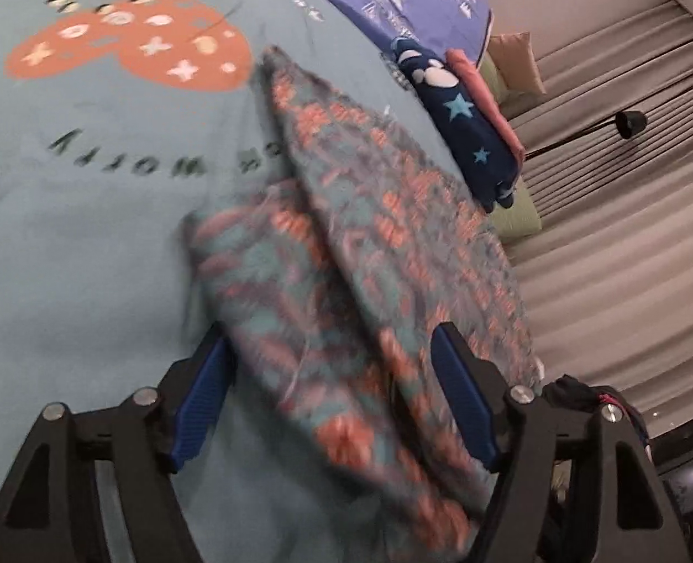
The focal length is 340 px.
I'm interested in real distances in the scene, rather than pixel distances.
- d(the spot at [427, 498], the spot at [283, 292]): 10cm.
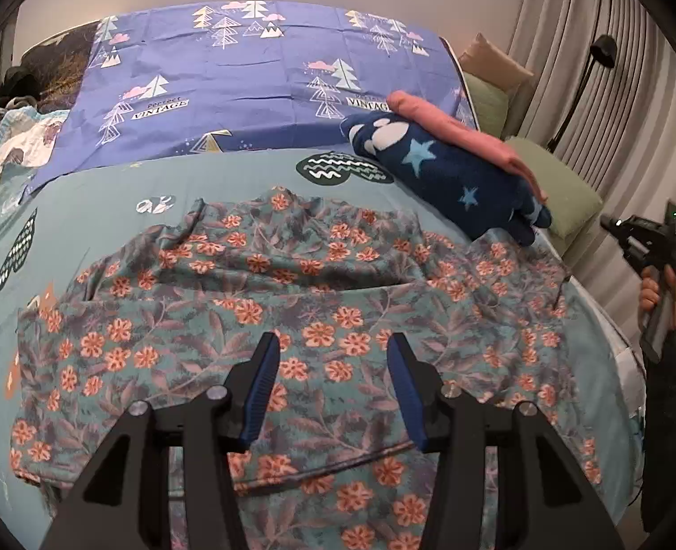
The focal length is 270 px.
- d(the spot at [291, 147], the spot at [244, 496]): 58cm.
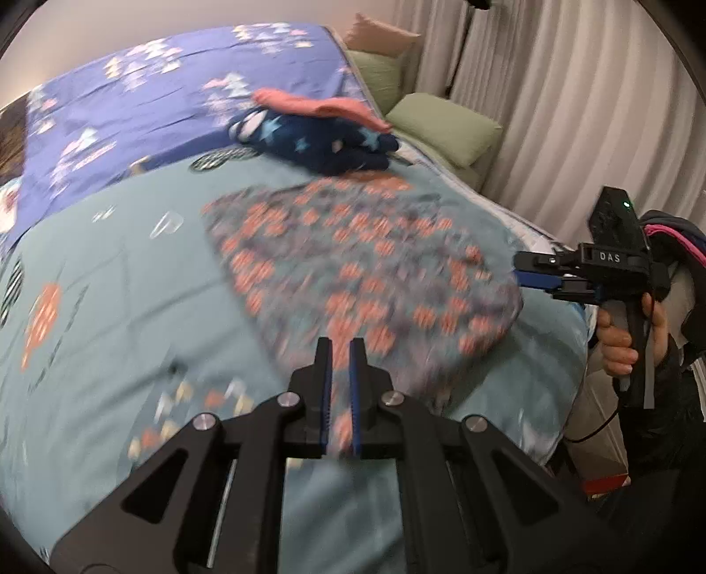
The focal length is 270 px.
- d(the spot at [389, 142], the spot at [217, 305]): 41cm.
